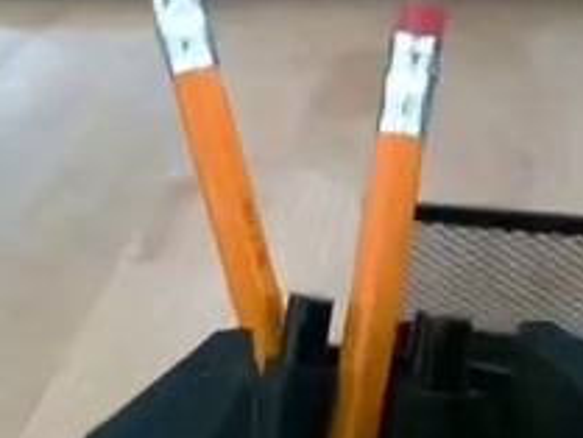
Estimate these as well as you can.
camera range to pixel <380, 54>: 16.8 in
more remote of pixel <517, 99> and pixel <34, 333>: pixel <517, 99>
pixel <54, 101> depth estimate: 16.7 in
